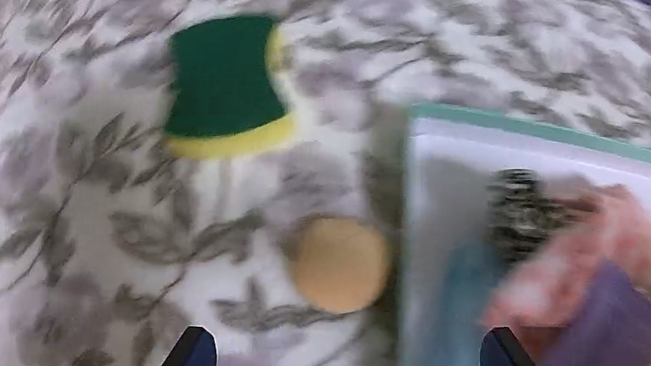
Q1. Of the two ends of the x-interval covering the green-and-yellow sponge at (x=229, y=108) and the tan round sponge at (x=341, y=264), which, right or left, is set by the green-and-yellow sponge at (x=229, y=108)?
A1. left

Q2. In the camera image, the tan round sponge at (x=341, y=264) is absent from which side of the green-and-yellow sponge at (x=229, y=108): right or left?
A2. left

